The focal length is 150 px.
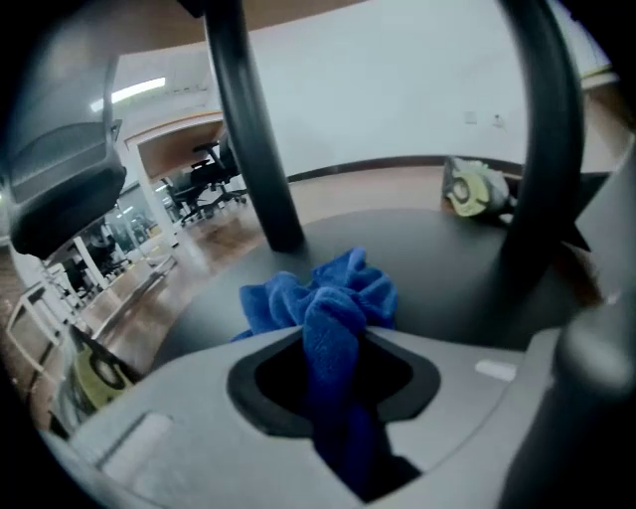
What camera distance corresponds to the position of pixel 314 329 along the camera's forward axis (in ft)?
0.258

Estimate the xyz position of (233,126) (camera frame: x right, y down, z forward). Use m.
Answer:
(-0.136, -0.190, 0.162)

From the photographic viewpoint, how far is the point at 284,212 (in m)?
0.241

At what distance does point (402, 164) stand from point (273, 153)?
1.270 m

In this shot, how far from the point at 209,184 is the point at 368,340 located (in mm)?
1814

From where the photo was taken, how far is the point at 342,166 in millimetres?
1315

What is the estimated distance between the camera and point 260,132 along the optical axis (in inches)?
6.82

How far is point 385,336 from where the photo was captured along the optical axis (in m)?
0.074

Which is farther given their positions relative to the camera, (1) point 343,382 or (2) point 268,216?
(2) point 268,216

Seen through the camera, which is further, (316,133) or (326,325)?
(316,133)

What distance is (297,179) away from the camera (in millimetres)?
1643

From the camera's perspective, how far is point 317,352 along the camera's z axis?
0.251ft

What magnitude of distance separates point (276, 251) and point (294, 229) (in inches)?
2.05

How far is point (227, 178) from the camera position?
1250 mm

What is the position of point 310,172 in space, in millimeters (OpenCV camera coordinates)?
(-149, -897, 1515)

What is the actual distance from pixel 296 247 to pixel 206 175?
1.556 metres

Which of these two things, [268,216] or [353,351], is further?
[268,216]

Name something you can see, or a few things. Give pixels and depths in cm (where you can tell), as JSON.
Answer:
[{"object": "wood floor", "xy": [149, 288]}, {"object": "bunched blue cloth", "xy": [333, 298]}, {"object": "dark slanted table leg", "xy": [253, 129], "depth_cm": 16.6}]
